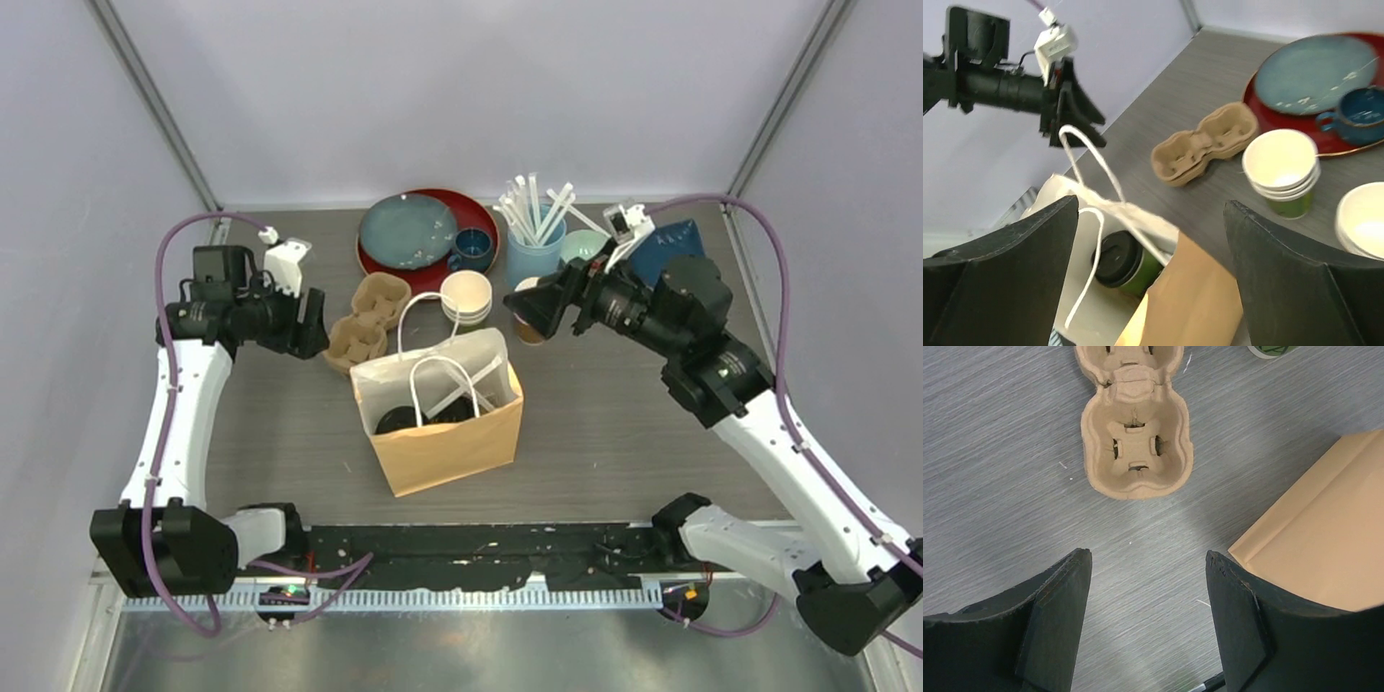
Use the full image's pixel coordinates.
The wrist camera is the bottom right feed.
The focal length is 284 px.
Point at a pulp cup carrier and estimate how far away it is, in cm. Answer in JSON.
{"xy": [1133, 440], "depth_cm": 30.5}
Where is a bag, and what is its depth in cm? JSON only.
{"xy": [1326, 548], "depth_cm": 23.4}
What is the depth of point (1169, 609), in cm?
36.0
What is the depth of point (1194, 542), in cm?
35.3
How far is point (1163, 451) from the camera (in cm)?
30.2
